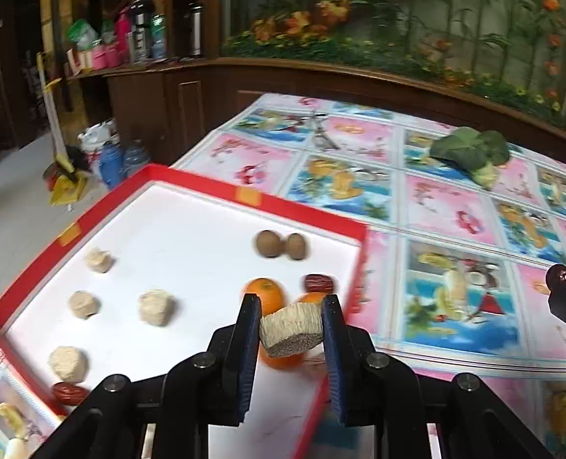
Prompt: In this image, is the tray at (176, 183) over 0.24m away from the camera?
Response: yep

Prompt: The leafy green vegetable at (471, 150) vs the spot at (430, 222): how much deeper into the scene is the first? Reply in plain English.
Response: It's 0.066m deeper.

Prompt: For this image, determine the depth of the spot at (444, 67). Reply in plain English.
Response: Around 0.989m.

Prompt: Estimate the distance from the camera to the spot at (329, 151). Reply in plain English.
Response: Around 0.436m.

Prompt: Depth of the spot at (191, 363) from the viewer? Reply in plain English.
Response: Roughly 0.073m.

Prompt: Need to know the nearer one: the spot at (365, 213) or the spot at (295, 174). Reply in plain English.
Response: The spot at (365, 213) is closer.

